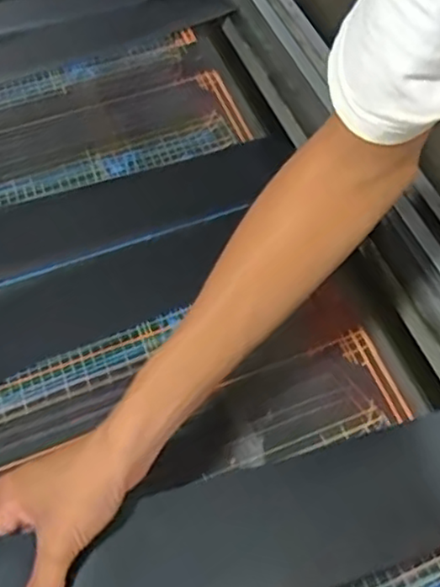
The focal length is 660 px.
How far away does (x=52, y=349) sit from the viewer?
678 millimetres

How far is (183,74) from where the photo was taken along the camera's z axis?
82.5 centimetres

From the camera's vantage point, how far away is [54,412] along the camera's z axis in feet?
2.00

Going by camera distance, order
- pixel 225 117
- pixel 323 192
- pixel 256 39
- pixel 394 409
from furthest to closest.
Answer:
pixel 256 39 → pixel 225 117 → pixel 394 409 → pixel 323 192

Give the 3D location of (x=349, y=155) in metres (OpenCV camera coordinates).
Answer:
(0.083, -0.090, 0.417)

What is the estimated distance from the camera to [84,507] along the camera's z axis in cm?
43.4

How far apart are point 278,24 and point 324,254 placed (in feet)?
1.85

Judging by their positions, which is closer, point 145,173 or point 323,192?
point 323,192

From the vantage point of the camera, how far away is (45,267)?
0.68 metres

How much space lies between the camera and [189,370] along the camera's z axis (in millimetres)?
440

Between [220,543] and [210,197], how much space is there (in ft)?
1.22

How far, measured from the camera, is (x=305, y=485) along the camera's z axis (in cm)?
47.2

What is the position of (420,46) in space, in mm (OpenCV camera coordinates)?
(101, -124, 318)

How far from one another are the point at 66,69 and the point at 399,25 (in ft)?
1.99

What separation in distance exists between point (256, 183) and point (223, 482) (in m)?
0.35

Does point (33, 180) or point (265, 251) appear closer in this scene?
point (265, 251)

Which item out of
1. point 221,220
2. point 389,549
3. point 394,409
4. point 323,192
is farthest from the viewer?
point 221,220

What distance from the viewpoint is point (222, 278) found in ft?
1.46

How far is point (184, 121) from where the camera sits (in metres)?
0.78

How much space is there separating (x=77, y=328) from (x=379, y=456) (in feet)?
1.12

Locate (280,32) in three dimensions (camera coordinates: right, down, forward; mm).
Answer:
(84, -361, 873)

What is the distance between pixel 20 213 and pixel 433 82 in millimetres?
498

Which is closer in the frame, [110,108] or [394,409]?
[394,409]
